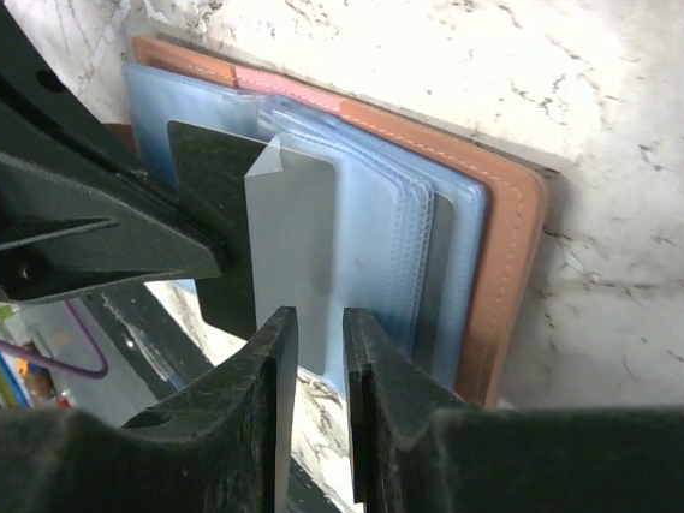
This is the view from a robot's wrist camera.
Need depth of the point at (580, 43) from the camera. 9.0 cm.
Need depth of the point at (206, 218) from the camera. 16.7 cm.
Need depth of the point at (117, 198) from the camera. 15.8 cm.
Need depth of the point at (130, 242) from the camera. 16.7 cm.
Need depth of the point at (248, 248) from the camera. 16.4 cm.
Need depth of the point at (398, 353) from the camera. 10.5 cm.
